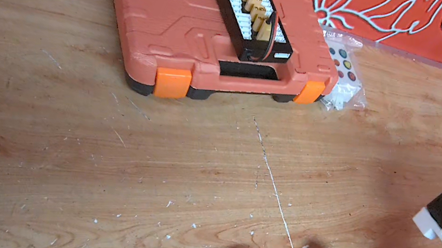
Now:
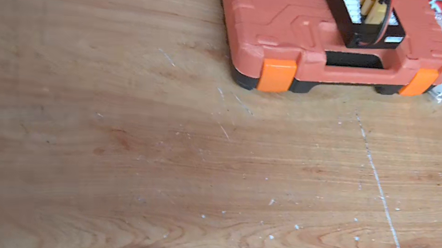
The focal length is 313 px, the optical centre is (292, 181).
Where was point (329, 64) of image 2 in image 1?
[224, 74]
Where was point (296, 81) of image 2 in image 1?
[192, 89]
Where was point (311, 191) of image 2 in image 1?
[208, 192]
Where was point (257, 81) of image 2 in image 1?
[152, 87]
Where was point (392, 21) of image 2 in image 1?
[280, 39]
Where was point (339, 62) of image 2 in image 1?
[237, 71]
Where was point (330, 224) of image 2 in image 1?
[227, 221]
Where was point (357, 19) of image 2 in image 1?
[248, 36]
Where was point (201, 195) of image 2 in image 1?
[94, 200]
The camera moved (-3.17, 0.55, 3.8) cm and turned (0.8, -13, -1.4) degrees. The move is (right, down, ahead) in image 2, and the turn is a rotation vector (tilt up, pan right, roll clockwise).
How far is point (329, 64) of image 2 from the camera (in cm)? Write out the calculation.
In image 1: (224, 74)
Lens distortion: small, but non-square pixels can throw off triangulation
Depth by eye ≈ 33.0 cm
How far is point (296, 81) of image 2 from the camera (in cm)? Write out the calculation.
In image 1: (192, 89)
Lens distortion: small, but non-square pixels can throw off triangulation
Depth by eye ≈ 32.9 cm
